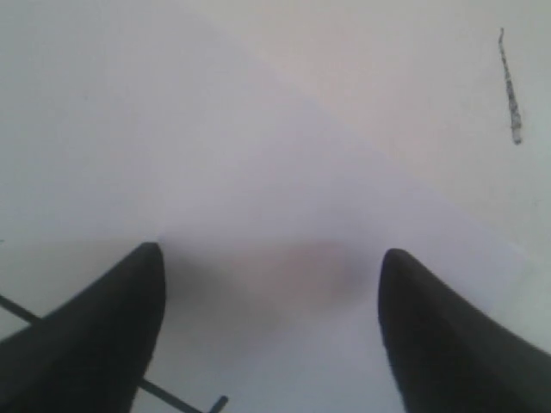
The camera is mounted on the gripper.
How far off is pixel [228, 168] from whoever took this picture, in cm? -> That's 12.6 centimeters.
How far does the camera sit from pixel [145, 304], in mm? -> About 109 millimeters from the camera.
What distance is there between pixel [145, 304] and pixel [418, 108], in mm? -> Estimated: 96 millimeters.
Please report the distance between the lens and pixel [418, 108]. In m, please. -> The depth is 0.130 meters.
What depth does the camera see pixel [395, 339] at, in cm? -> Depth: 11.0 centimeters.
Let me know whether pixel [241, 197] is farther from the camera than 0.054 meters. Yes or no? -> Yes.
